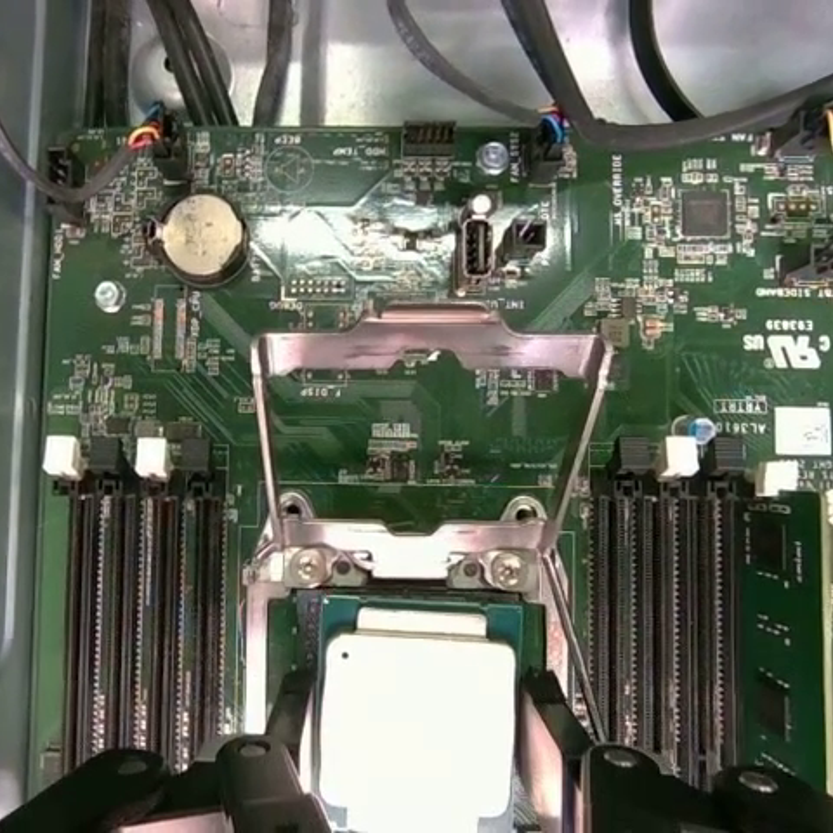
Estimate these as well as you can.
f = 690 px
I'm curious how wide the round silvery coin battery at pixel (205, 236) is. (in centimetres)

2.2 cm

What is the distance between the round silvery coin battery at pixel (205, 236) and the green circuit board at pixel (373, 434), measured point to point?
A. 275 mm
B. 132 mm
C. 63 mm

C.

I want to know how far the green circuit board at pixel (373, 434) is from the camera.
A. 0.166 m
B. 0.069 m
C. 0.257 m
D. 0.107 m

A.

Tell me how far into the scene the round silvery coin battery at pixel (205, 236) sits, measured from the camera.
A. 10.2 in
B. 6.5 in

B.

